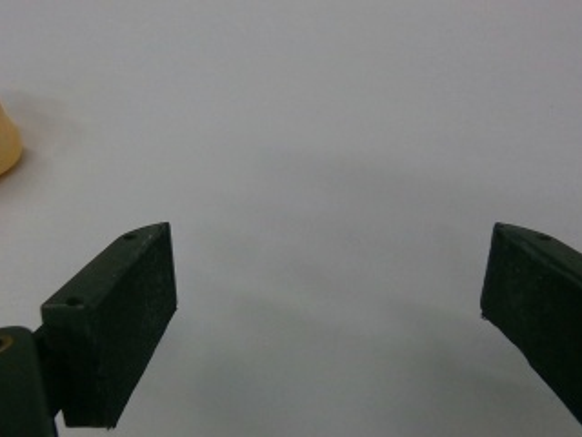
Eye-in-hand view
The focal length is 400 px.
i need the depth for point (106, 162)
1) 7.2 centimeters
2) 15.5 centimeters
2
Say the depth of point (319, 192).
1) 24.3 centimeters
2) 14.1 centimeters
2
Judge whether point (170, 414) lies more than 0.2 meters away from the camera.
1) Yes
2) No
2
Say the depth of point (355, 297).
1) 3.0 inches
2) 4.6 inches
2
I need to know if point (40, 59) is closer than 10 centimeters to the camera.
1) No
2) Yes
1
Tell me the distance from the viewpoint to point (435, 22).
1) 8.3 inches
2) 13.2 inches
1
